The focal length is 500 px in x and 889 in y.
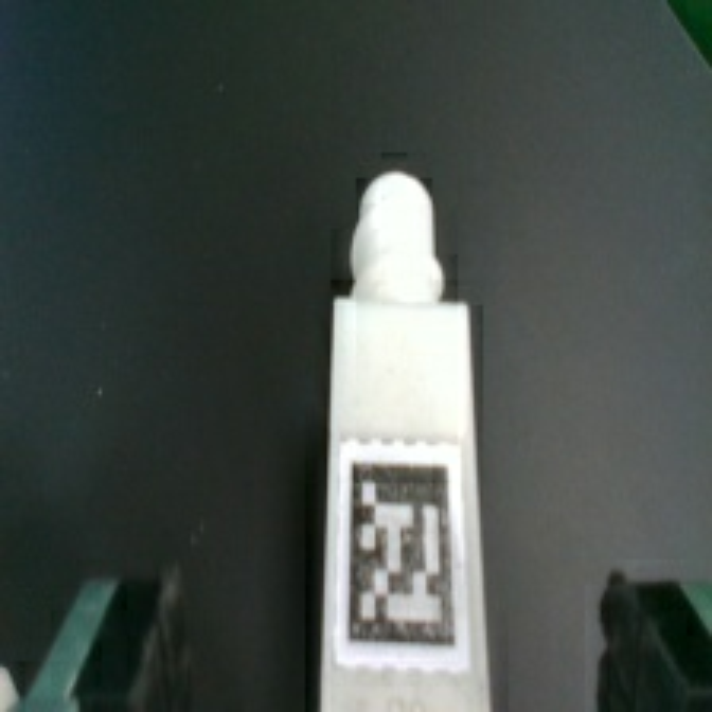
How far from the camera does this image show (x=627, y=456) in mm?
135

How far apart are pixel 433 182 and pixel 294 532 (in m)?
0.076

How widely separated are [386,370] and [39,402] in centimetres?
9.9

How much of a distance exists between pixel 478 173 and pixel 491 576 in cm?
7.3

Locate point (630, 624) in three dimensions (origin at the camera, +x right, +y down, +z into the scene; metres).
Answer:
(0.040, 0.023, 0.075)

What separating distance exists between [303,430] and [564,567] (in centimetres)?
7.0

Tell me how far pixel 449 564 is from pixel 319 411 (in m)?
0.054

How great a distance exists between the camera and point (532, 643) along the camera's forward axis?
4.76 inches

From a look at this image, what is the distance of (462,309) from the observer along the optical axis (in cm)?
10.7

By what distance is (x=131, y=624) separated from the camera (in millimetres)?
74

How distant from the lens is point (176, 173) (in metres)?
0.160

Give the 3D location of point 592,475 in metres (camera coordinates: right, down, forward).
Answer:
(0.061, 0.019, 0.133)

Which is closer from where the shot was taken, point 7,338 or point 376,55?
point 7,338

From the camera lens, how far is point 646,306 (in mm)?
148

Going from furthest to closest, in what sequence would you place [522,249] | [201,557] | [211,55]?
[211,55]
[522,249]
[201,557]

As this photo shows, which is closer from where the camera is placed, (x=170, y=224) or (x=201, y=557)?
(x=201, y=557)

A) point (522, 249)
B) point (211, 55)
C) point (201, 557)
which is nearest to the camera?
point (201, 557)

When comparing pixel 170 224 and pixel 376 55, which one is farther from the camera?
pixel 376 55

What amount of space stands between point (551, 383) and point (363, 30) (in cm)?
9.4

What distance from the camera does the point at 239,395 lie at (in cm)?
13.9

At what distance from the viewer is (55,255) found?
151 mm

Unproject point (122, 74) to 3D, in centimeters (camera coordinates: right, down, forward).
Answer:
(-8.1, -5.3, 17.2)

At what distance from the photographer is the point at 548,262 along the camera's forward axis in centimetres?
15.2
